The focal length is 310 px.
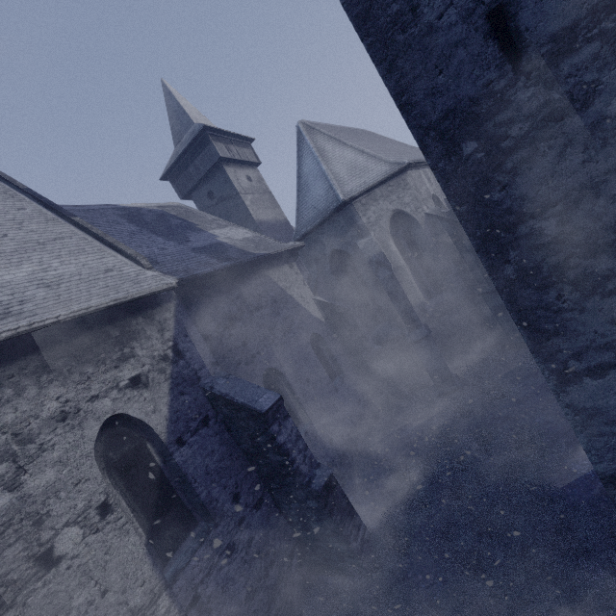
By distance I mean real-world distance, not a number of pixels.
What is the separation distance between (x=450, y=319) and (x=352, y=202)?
5.58 metres

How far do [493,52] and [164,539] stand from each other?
873 centimetres

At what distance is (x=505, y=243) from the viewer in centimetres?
438

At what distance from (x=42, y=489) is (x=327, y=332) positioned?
9042 millimetres

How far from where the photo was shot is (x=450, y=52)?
405cm

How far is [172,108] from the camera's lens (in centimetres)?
1766

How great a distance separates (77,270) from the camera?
614cm

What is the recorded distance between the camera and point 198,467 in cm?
584

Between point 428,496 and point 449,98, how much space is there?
302 inches

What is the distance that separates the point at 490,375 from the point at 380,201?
691 centimetres

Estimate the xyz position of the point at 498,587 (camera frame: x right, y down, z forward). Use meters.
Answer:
(2.87, 4.22, 4.65)

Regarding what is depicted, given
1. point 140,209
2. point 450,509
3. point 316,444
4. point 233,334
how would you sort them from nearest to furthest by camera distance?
point 450,509 < point 233,334 < point 316,444 < point 140,209

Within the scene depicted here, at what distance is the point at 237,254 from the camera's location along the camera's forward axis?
9844 mm

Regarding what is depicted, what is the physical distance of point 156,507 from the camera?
17.6 ft

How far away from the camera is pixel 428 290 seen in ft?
38.8

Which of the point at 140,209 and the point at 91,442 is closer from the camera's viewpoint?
the point at 91,442

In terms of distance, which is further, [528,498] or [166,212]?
[166,212]

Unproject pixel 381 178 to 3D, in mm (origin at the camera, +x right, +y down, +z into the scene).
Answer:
(2630, -4623, 11000)

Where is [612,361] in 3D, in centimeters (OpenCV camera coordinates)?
(416, 73, 421)

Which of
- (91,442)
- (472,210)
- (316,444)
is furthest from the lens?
(316,444)

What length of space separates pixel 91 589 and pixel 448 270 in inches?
477

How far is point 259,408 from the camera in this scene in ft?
19.7
